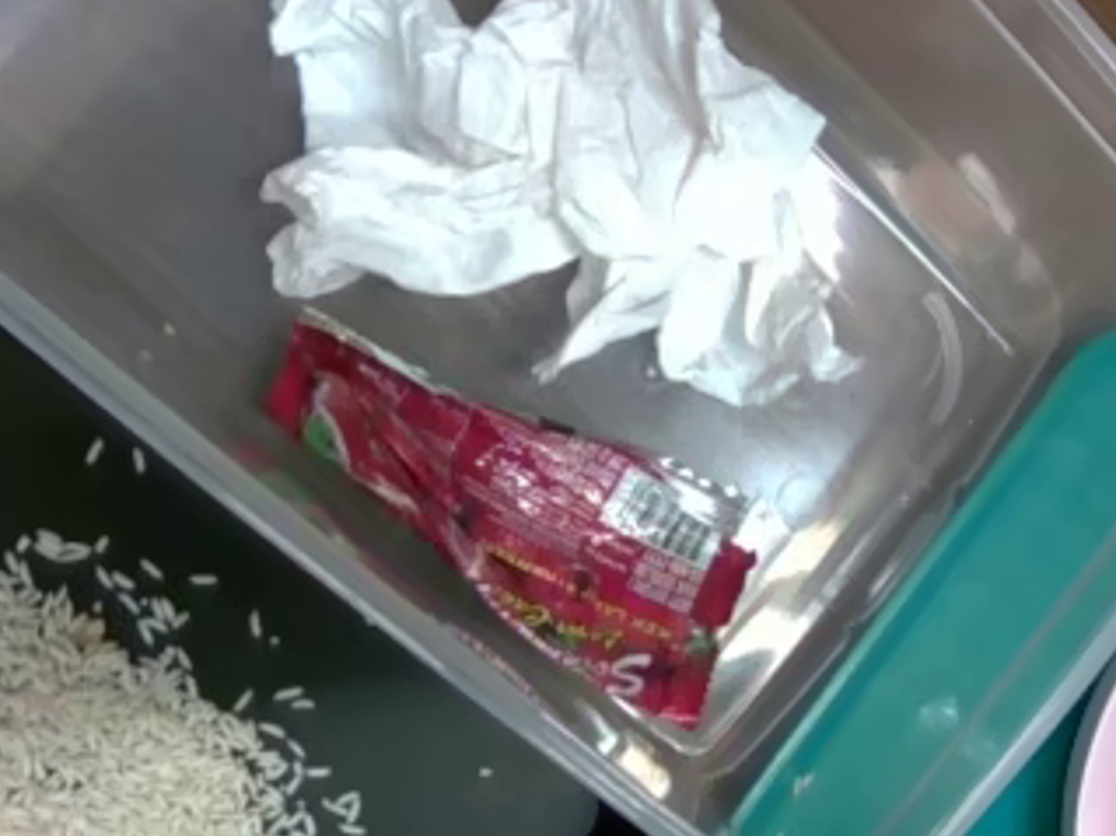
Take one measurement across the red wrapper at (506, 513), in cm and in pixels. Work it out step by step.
True span ≈ 13.1 cm
Edge pixels: (270, 395), (727, 624)
Span in the image = √((727 − 270)² + (624 − 395)²) = 511 px
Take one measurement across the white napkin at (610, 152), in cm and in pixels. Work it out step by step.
True span ≈ 12.0 cm
Edge pixels: (309, 152), (813, 152)
Span in the image = 813 − 309 = 504 px
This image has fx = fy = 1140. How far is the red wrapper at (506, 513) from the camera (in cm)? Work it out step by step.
Depth = focal length × true span / span in the image = 1140 × 13.1 / 511 = 29.2 cm
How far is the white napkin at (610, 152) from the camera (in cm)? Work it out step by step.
Depth = focal length × true span / span in the image = 1140 × 12.0 / 504 = 27.1 cm
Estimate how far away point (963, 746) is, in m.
0.260
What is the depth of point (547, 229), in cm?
27.2
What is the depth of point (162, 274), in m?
0.289
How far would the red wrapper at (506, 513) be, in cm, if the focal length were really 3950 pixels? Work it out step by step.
Depth = focal length × true span / span in the image = 3950 × 13.1 / 511 = 101.3 cm
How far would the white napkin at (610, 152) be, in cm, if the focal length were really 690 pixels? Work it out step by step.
Depth = focal length × true span / span in the image = 690 × 12.0 / 504 = 16.4 cm
